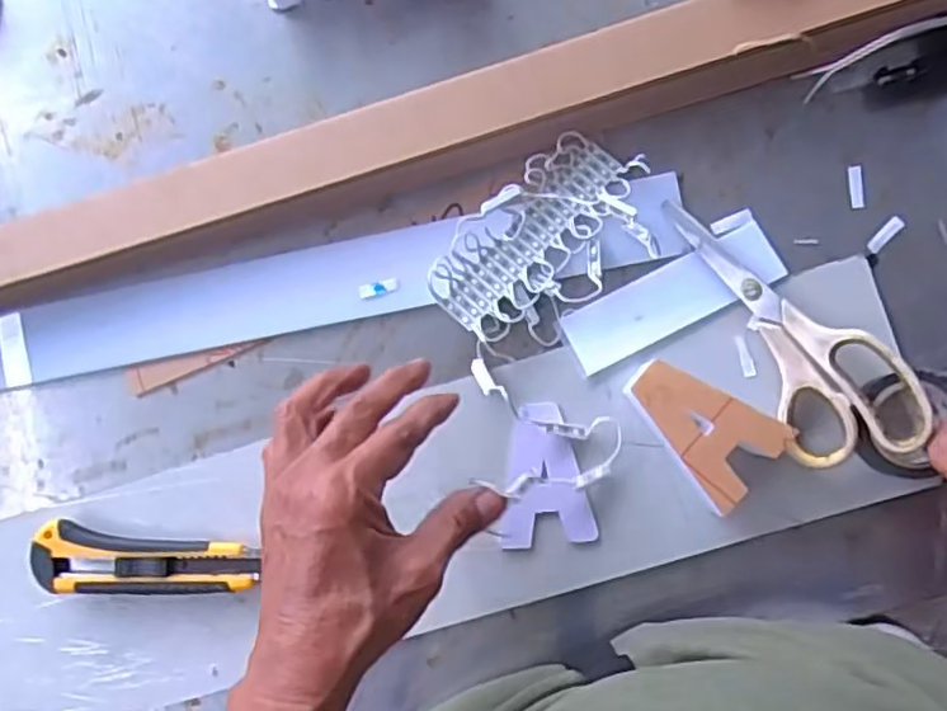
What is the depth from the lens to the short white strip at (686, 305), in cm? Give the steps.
Opposite edges: (572, 349), (772, 245)
Actual size across the line of sight ≈ 13.6 cm
Size in the image = √((772 - 572)² + (349 - 245)²) = 225 px
Focal length ≈ 790 px
Distance from the camera = focal length · actual size / size in the image = 790 · 13.6 / 225 = 47.8 cm
